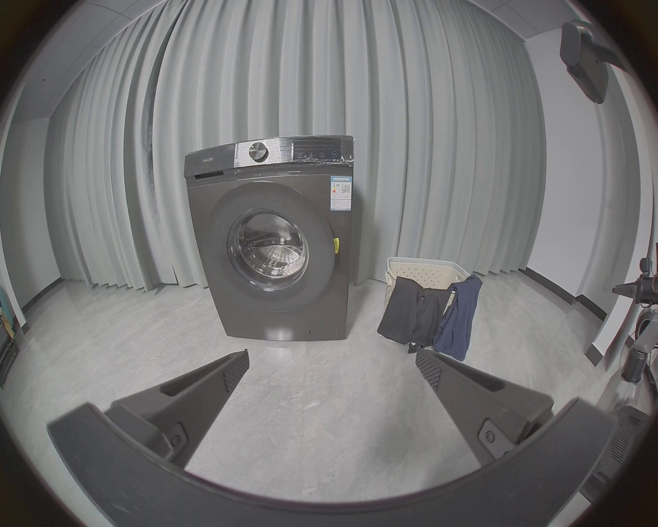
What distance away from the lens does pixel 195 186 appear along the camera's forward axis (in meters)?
0.50

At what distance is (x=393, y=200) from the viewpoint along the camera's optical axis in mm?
1050

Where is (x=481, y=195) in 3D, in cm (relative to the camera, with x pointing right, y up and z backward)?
(119.9, 53.2, -107.4)

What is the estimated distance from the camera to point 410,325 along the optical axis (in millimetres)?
623

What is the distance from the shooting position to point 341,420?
468mm

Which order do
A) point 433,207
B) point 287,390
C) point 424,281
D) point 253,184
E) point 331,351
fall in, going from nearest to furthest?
point 253,184 → point 287,390 → point 331,351 → point 424,281 → point 433,207

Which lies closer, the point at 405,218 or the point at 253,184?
the point at 253,184

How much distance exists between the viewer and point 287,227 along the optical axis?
2.028ft

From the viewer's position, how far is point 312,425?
1.480 feet

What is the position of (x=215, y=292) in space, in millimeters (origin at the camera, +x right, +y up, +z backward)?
(-478, -126, -672)

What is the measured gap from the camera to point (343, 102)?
836 mm

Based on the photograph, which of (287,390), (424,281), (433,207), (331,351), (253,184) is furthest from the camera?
(433,207)

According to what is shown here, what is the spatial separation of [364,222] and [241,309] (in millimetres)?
839

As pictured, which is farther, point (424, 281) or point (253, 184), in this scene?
point (424, 281)

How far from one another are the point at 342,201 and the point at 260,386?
28.94 inches

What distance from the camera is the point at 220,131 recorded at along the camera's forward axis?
2.829 feet

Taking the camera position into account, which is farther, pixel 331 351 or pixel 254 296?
pixel 331 351

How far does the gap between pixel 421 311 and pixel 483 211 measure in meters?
1.16

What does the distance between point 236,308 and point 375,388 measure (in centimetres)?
64.6

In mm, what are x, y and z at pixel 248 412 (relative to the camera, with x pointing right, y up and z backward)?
(-276, -520, -473)

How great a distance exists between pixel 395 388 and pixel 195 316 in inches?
44.84

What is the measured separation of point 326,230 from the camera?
1.784 feet

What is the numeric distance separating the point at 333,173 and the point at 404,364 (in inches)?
31.01
